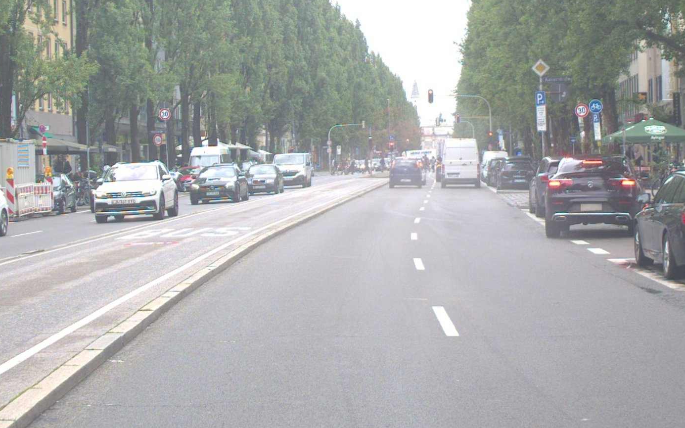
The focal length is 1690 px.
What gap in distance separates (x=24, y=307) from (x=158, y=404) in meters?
6.58

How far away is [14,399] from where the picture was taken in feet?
33.4

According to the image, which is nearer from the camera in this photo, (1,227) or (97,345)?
(97,345)

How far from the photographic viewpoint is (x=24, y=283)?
19.8 metres

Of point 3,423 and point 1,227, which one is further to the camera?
point 1,227

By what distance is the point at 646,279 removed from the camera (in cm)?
2165

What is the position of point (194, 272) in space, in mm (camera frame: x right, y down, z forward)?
(-1878, 734, 21384)

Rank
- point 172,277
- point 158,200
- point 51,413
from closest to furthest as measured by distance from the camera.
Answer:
point 51,413 → point 172,277 → point 158,200

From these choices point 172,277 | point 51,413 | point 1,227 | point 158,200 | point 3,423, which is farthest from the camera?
point 158,200

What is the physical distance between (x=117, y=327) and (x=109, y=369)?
7.33 feet

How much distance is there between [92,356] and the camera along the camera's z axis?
1249 cm

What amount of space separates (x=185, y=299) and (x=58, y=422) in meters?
7.73

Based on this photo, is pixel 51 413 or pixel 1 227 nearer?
pixel 51 413

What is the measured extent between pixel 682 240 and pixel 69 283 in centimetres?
792

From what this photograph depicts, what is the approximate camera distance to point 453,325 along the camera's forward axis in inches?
610

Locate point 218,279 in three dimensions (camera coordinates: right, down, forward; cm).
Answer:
(-154, 81, 2106)

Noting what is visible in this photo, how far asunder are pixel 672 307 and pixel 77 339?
6.88m

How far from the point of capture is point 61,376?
36.9ft

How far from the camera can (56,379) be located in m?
11.0

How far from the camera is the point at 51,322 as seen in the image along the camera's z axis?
594 inches

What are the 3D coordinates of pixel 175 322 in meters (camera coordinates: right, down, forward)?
(-1.56, 1.01, 15.81)

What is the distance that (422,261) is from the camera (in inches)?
988

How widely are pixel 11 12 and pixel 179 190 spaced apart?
22475 millimetres
